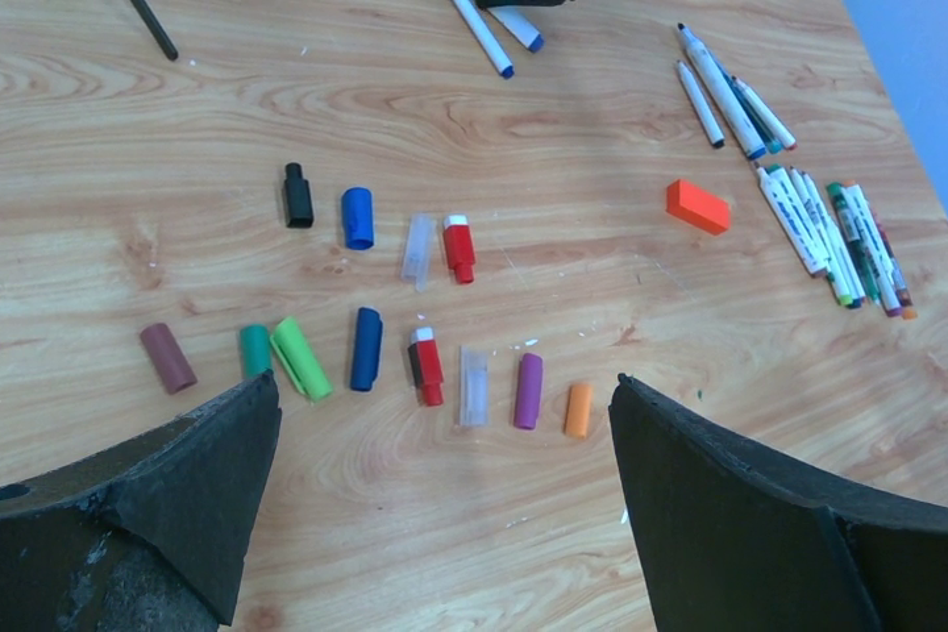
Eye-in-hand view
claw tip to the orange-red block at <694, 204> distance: 34.3 centimeters
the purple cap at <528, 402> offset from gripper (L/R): right 4.4 centimeters
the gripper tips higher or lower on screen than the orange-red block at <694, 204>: lower
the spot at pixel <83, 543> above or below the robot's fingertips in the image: below
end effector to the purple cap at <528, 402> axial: 8.3 centimeters
